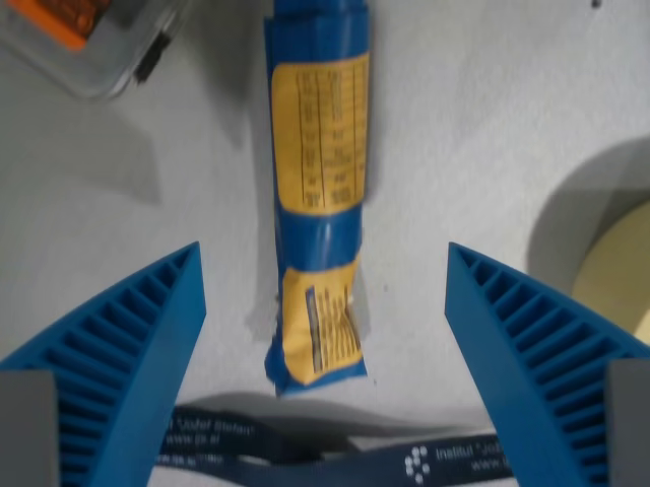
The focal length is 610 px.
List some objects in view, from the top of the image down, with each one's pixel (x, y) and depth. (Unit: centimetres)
- clear plastic case: [92, 49]; 19.5 cm
- blue yellow snack wrapper: [317, 51]; 18.5 cm
- pale yellow round object: [612, 281]; 23.2 cm
- dark blue lanyard: [243, 450]; 27.0 cm

